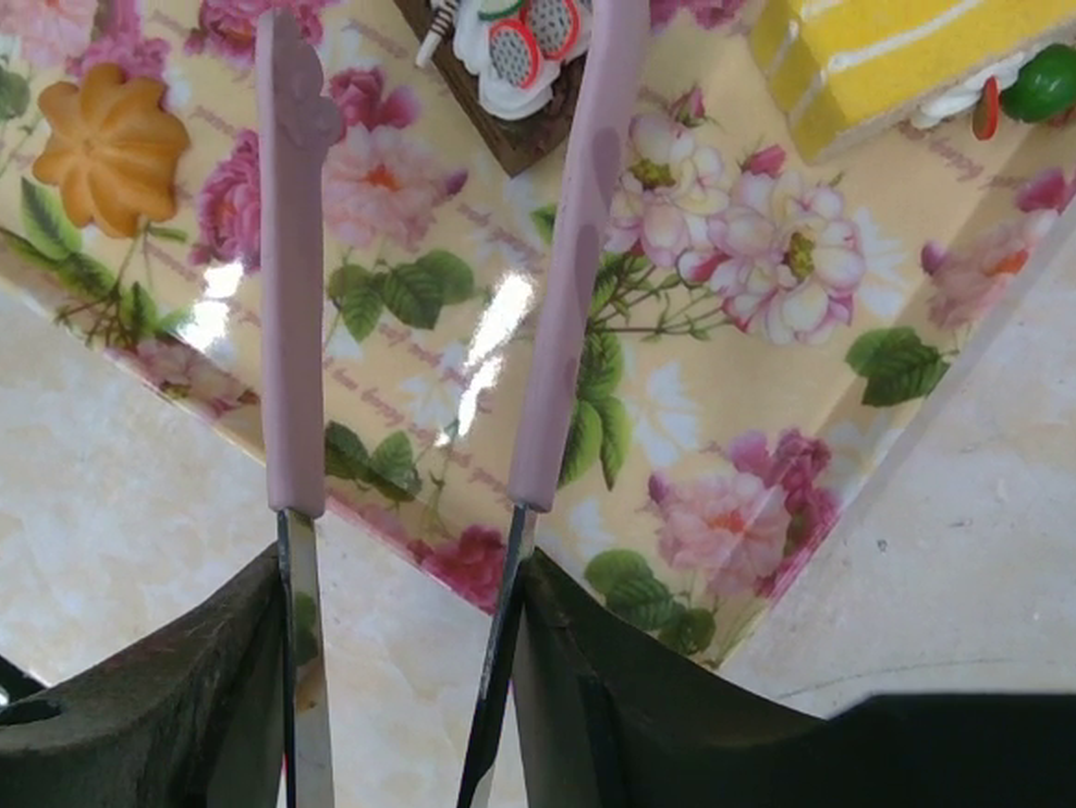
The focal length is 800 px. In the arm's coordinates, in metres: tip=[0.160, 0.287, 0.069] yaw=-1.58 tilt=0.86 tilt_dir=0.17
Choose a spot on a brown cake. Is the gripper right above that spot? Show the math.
Brown cake: at (514, 56)
Spot straight below the gripper: (454, 525)
Offset right in the picture ≈ 0.019 m
Offset up in the picture ≈ 0.094 m
Picture right, in the arm's axes = (cos(yaw), sin(yaw)) = (cos(-1.58), sin(-1.58)) = (-0.009, -1.000)
Picture up, in the arm's axes = (-sin(yaw), cos(yaw)) = (1.000, -0.009)
Move = offset right * picture right + offset up * picture up = 0.019 * (-0.009, -1.000) + 0.094 * (1.000, -0.009) = (0.094, -0.020) m
New position = tip + move = (0.160, 0.287) + (0.094, -0.020) = (0.254, 0.267) m
Distance to move = sqrt(0.094^2 + (-0.020)^2) = 0.096 m
Lined up (within 0.02 m)? 0.096 >= 0.02, so no
